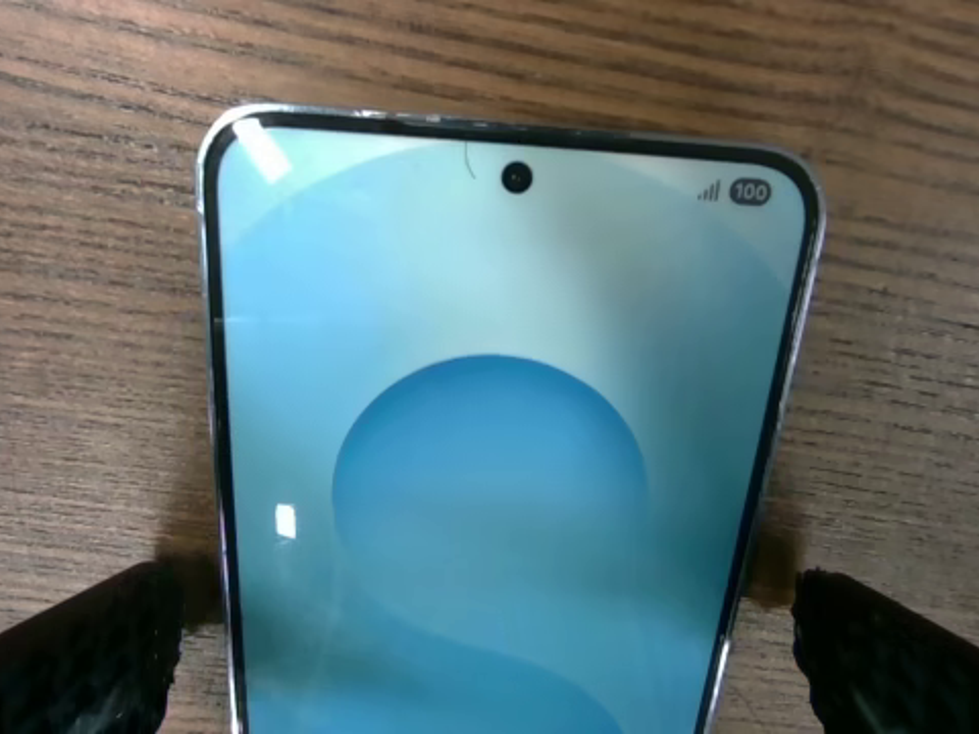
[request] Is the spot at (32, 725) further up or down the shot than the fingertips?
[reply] down
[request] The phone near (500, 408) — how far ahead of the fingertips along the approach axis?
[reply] ~0.5 centimetres
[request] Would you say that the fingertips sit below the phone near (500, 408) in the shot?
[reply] yes
